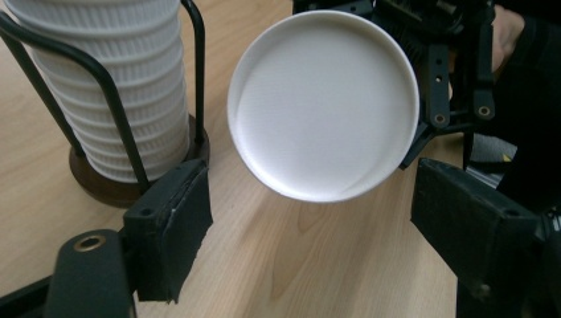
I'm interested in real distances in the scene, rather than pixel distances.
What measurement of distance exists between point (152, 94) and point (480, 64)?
17.7 cm

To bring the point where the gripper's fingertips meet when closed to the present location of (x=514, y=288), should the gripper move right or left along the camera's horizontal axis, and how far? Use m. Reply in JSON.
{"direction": "right", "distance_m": 0.043}

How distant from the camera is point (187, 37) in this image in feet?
1.206

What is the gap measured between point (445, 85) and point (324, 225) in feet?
0.457

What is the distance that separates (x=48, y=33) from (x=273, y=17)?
373 mm

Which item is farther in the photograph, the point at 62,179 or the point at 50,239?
the point at 62,179

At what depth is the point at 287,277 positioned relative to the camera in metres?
0.205

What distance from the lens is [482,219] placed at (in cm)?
6.7

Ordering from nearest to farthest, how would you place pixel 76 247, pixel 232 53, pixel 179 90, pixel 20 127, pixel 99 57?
pixel 76 247 < pixel 99 57 < pixel 179 90 < pixel 20 127 < pixel 232 53

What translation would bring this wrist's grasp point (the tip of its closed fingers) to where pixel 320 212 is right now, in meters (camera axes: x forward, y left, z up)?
(0.133, -0.025, -0.040)

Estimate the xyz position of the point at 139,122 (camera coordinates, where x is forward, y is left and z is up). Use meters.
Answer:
(0.171, 0.084, 0.021)

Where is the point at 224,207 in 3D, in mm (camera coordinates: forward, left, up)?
(231, 44, -40)

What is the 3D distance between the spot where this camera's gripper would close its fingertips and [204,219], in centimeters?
4.2

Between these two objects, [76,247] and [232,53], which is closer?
[76,247]

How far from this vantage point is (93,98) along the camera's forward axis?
15.3cm

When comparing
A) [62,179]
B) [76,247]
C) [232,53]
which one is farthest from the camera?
[232,53]

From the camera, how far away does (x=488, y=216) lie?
65 millimetres

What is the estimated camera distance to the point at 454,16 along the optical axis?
0.147m

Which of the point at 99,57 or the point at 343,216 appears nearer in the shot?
the point at 99,57

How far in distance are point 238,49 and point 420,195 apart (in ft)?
1.102

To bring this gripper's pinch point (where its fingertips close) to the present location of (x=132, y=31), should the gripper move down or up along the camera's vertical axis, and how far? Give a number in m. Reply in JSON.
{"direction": "up", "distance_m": 0.066}

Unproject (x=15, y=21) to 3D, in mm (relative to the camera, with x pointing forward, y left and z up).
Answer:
(130, 120, 62)

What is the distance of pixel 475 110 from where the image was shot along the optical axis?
14.1 centimetres

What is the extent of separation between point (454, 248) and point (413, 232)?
19.1 centimetres

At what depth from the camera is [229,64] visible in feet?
1.150

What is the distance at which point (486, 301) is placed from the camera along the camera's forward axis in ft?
0.219

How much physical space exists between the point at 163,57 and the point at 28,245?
5.99 inches
